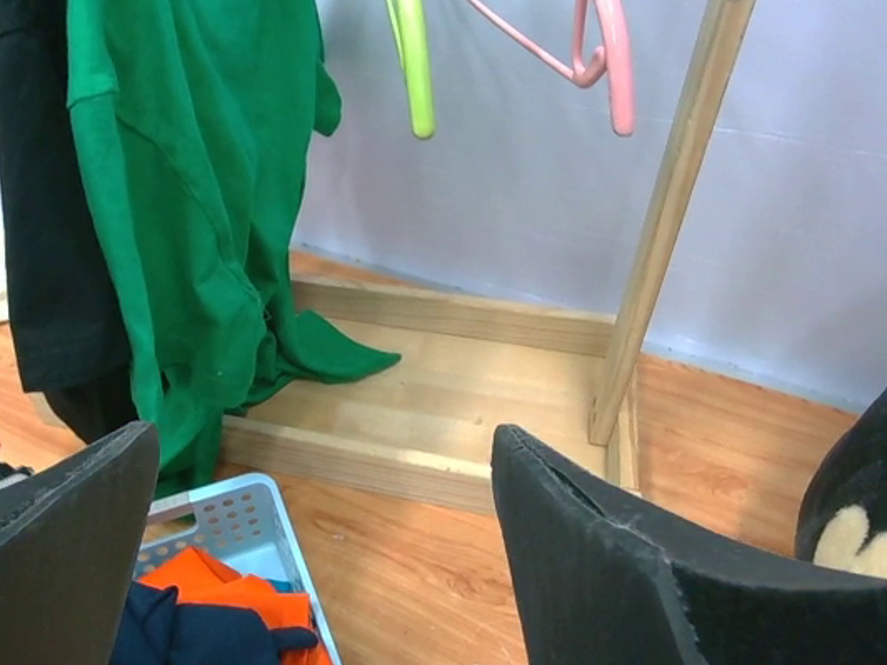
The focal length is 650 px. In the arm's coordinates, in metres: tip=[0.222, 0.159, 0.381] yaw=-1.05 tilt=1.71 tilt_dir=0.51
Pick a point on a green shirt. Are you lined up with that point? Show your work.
Green shirt: at (189, 177)
Where the gripper would land if it went straight down: below the picture
Offset right in the picture: about -0.082 m
Offset up in the picture: about 0.228 m
Picture right, in the arm's axes = (cos(yaw), sin(yaw)) = (cos(-1.05), sin(-1.05)) = (0.498, -0.867)
Picture up, in the arm's axes = (-sin(yaw), cos(yaw)) = (0.867, 0.498)
Move = offset right * picture right + offset up * picture up = -0.082 * (0.498, -0.867) + 0.228 * (0.867, 0.498) = (0.157, 0.185) m
Target = tip + move = (0.222, 0.159) + (0.157, 0.185) = (0.379, 0.344) m
Distance to move = sqrt(0.157^2 + 0.185^2) = 0.243 m
Lined up (within 0.02 m)? 0.243 >= 0.02, so no
